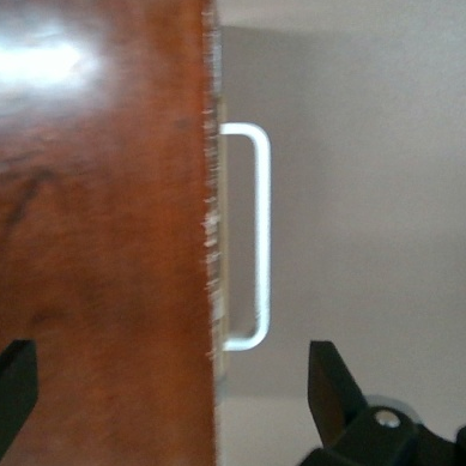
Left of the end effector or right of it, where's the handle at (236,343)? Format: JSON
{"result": "right"}
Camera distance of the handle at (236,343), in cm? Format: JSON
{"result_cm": 51.3}
